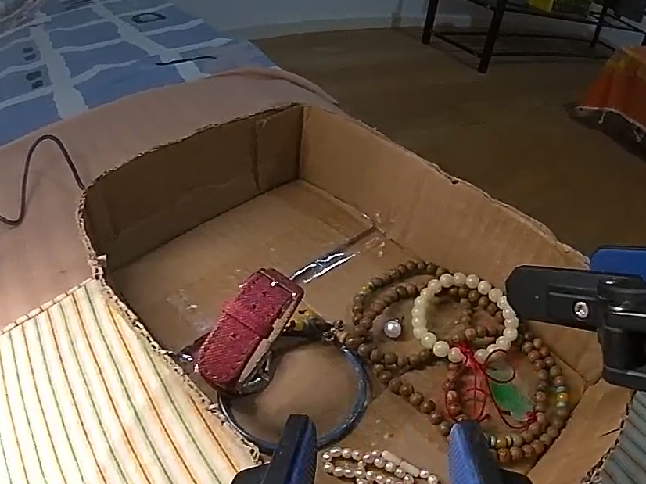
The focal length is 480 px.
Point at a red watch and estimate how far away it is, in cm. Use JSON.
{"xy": [249, 338], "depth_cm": 17.9}
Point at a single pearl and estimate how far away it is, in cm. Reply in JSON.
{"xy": [391, 328], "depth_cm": 24.9}
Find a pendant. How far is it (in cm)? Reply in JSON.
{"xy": [510, 397], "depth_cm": 23.3}
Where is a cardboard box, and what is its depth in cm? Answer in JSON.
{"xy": [191, 168], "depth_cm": 26.5}
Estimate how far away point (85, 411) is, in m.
0.198
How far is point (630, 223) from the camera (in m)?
1.042
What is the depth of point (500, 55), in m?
1.755
